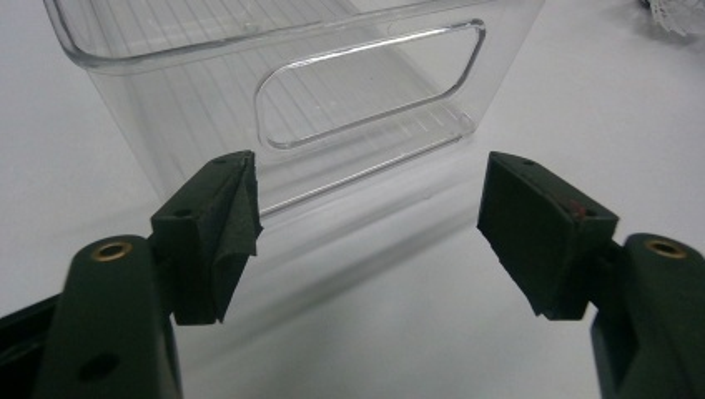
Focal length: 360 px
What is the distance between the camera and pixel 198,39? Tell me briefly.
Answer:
Roughly 0.213 metres.
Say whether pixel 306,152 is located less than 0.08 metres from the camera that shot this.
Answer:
No.
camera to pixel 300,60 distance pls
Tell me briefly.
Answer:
0.094 metres, roughly.
